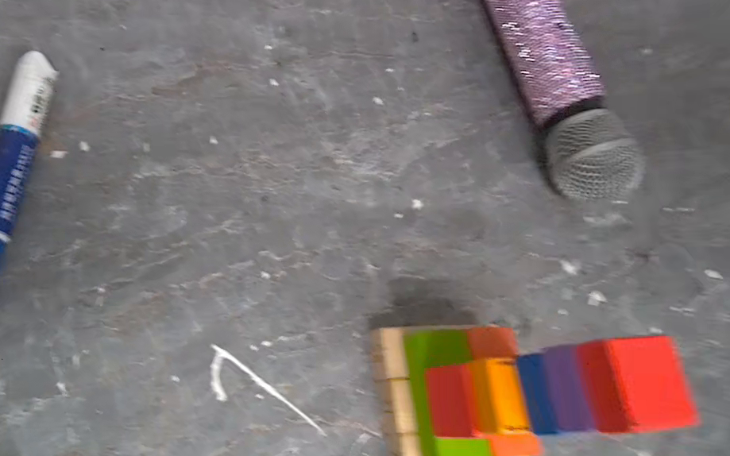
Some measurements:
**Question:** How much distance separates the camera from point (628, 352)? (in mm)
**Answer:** about 224 mm

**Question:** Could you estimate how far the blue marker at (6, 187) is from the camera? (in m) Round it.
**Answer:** about 0.22 m

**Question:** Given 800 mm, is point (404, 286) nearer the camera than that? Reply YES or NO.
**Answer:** YES

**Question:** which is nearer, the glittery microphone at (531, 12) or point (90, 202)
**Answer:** point (90, 202)

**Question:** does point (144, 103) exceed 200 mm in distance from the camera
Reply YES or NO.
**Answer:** YES

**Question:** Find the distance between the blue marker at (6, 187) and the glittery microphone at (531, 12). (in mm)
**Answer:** about 352 mm

